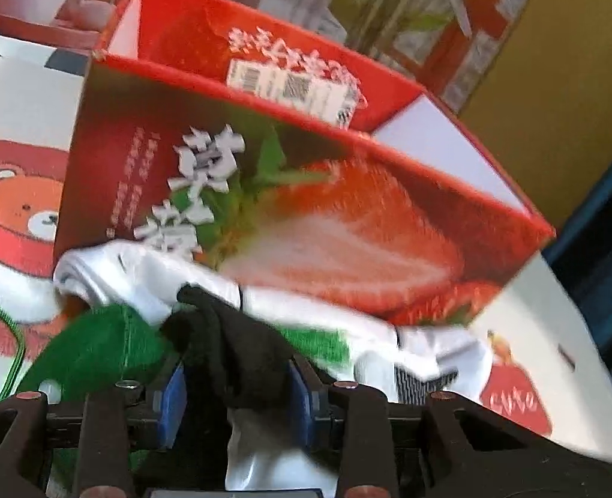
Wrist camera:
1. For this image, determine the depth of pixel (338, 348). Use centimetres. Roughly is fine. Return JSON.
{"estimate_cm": 26}
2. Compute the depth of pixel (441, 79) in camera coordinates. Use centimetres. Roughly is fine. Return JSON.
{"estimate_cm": 71}
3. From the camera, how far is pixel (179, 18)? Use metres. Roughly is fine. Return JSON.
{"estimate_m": 0.34}
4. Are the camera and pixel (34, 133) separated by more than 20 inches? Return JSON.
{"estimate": false}
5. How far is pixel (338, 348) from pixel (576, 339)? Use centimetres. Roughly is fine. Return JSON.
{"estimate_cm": 44}
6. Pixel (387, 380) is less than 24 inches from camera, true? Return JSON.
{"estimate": true}
